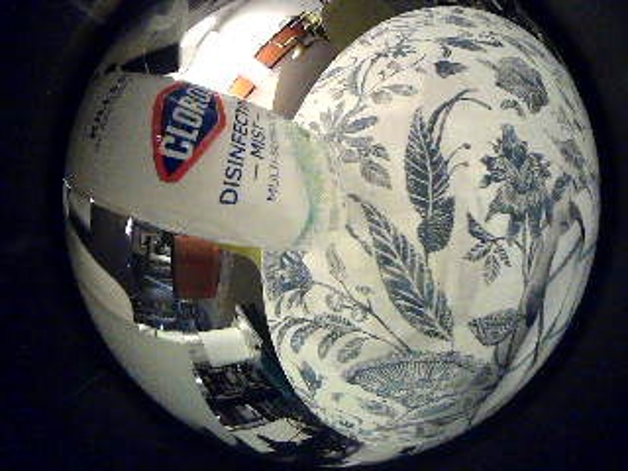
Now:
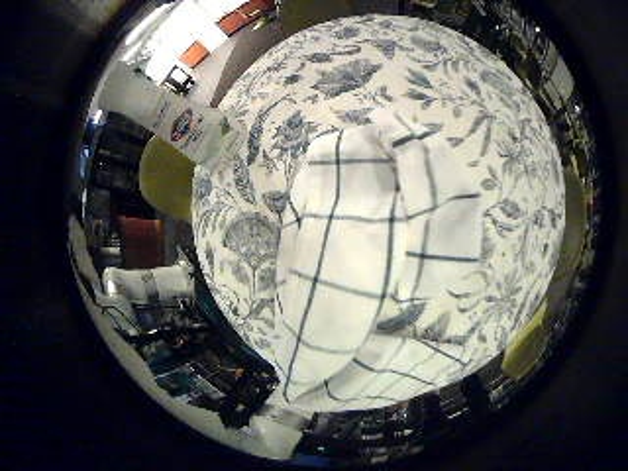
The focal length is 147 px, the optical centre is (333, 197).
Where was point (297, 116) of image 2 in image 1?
[511, 140]
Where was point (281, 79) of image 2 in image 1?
[423, 66]
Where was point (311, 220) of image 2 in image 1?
out of view
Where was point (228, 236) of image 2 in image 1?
[363, 376]
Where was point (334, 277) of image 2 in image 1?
out of view
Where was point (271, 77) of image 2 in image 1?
[397, 63]
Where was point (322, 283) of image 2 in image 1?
out of view
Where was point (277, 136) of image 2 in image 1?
[493, 182]
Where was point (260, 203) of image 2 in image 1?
[461, 337]
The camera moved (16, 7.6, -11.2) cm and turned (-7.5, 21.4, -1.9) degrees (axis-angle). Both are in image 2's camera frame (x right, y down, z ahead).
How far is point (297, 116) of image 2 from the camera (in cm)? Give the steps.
In image 1: (511, 140)
Lens distortion: too large to triangulate
Depth by eye ≈ 20.7 cm
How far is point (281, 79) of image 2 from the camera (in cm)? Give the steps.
In image 1: (423, 66)
Lens distortion: too large to triangulate
Depth by eye ≈ 22.9 cm
